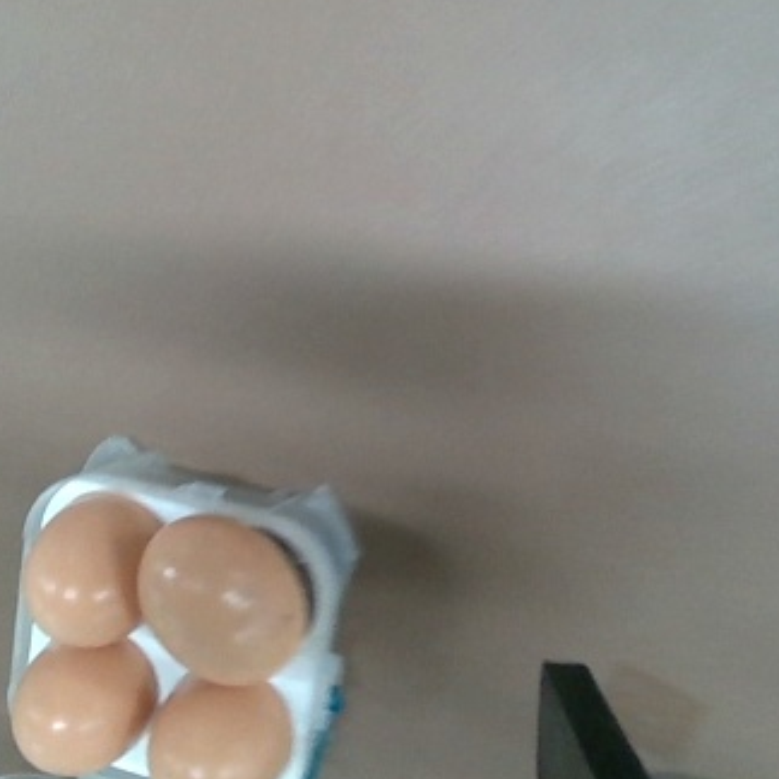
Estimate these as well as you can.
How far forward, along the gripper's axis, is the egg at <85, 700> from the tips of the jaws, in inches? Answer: 3.7
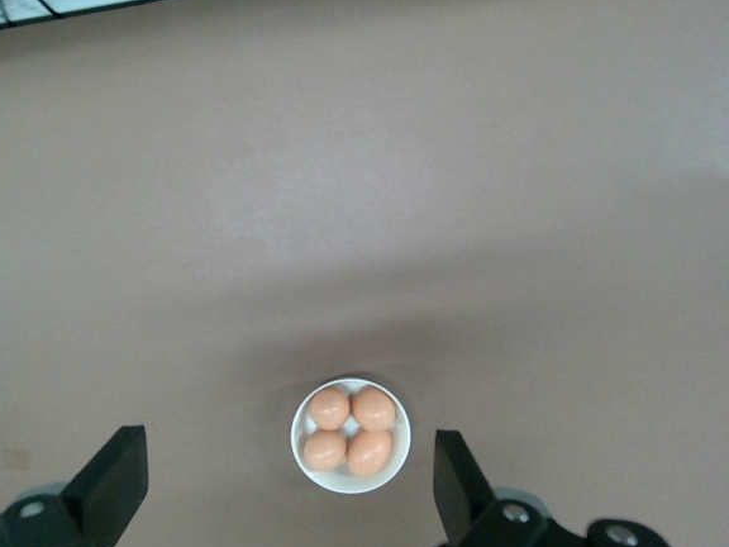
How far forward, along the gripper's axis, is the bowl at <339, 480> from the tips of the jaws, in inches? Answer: 12.6
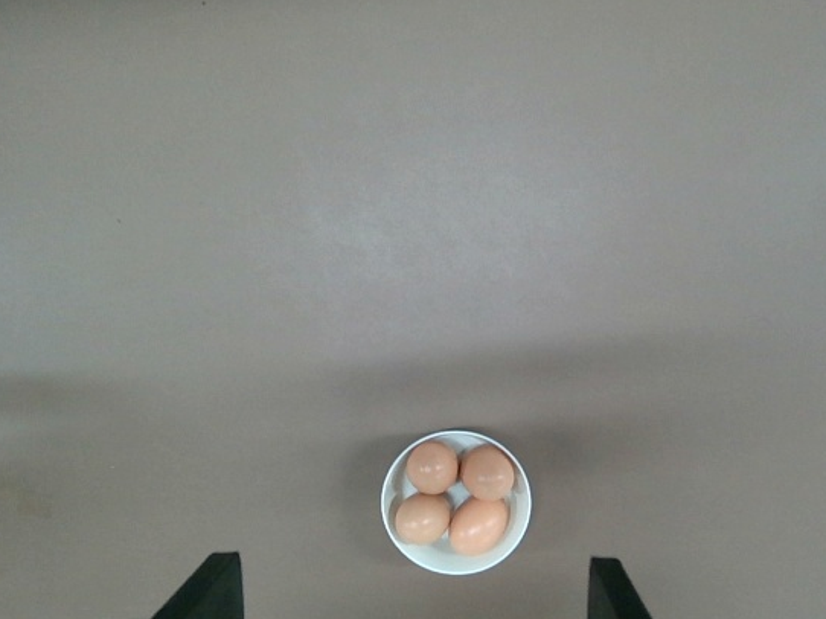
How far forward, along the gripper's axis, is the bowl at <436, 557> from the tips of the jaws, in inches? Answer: 12.1
